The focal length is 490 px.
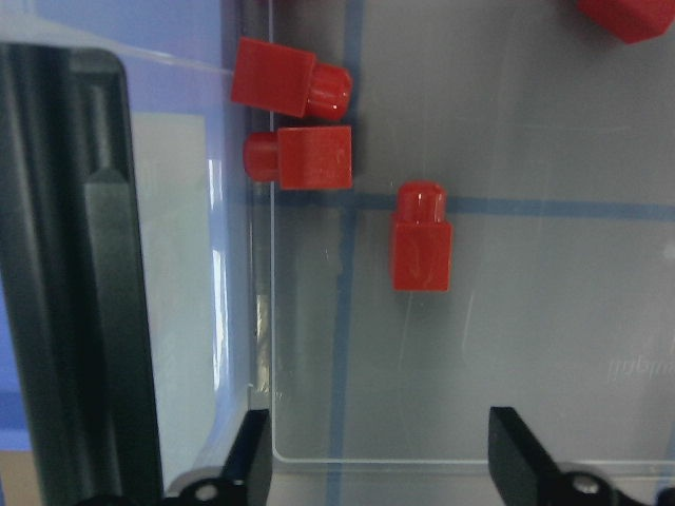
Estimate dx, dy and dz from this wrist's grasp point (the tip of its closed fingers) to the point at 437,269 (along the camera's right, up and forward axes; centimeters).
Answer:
(4.0, 5.0, 10.4)

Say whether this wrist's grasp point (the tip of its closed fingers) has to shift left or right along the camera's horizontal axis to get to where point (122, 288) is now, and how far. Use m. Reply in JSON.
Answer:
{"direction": "left", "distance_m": 0.070}

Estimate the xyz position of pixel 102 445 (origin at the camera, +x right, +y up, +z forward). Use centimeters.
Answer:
(-6.6, -5.3, 13.5)

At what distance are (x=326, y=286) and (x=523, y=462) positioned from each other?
0.653ft

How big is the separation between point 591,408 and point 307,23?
1.010 feet

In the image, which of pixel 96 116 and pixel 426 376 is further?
pixel 426 376

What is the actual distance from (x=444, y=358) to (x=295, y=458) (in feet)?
0.41

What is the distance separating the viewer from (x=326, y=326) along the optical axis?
317 mm

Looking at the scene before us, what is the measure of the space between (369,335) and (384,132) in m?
0.13

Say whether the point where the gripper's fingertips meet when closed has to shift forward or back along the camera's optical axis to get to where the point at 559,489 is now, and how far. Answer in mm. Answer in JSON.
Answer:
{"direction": "back", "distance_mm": 54}

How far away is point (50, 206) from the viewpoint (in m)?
0.12

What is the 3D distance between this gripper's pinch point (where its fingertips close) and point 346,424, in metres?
0.19

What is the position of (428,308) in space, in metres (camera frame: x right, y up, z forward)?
(0.057, -0.034, 0.315)

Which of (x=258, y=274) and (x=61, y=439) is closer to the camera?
(x=61, y=439)

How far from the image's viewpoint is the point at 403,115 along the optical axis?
0.28 m

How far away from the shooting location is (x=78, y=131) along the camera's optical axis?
0.380 feet

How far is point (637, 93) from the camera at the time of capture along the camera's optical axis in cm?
28.1

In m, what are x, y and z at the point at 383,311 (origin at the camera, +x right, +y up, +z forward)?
(0.028, -0.036, 0.315)

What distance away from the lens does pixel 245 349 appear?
1.026 feet

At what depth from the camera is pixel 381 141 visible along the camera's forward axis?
0.29 metres

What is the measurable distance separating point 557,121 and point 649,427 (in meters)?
0.22

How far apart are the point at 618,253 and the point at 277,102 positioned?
0.23 m

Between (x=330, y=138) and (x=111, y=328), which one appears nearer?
(x=111, y=328)

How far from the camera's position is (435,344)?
0.32 meters

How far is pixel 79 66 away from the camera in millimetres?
113

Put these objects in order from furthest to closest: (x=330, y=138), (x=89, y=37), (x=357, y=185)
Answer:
1. (x=357, y=185)
2. (x=330, y=138)
3. (x=89, y=37)

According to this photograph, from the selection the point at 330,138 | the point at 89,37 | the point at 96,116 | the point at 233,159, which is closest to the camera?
the point at 96,116
